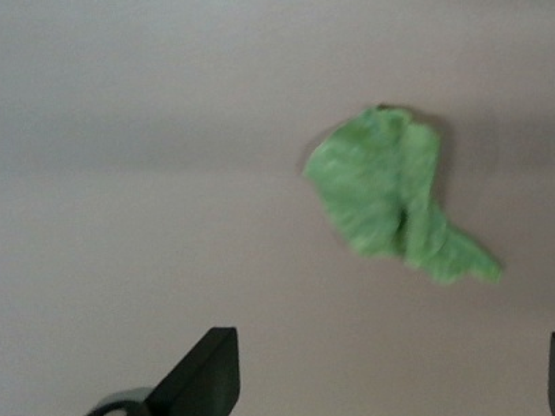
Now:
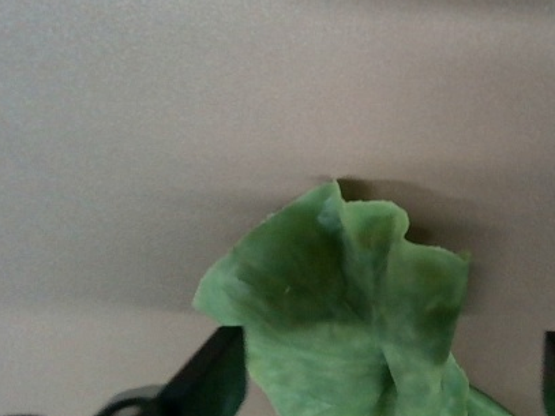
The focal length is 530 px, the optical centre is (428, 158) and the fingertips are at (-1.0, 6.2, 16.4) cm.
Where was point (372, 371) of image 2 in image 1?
[394, 211]
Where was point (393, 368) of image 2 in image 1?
[405, 207]
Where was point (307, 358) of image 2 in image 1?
[359, 204]
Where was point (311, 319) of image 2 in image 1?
[362, 179]
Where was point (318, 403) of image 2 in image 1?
[364, 233]
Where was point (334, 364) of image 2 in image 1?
[374, 207]
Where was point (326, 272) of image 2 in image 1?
[374, 146]
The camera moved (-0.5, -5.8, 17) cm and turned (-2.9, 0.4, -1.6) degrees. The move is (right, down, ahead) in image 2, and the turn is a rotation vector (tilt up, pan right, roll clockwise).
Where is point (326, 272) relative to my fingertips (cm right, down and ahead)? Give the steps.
In image 1: (374, 146)
Lens distortion: small
Corrected for the turn = (374, 146) rotated by (2.9, -0.4, 1.6) degrees = (371, 118)
Parallax in y = 118 − 272 = -154 px
Pixels from centre = 118 − 158 = -40 px
Depth = (focal length × move down − pixels from centre × move ahead) / parallax = (530 × (-5.8) − (-40) × 17) / (-154) = (-3074 − (-680)) / (-154) = -2394 / (-154) = 15.5 cm
Right of the camera = (x − centre x) × depth / focal length = (326 − 428) × 15.5 / 530 = -3.0 cm
Down from the camera = (y − centre y) × depth / focal length = (272 − 158) × 15.5 / 530 = 3.3 cm
From the fingertips = (right, down, depth) − fingertips = (-3.0, 3.3, 15.5) − (-1.0, 6.2, 16.4) = (-2.0, -2.9, -0.9) cm
Between the fingers? no
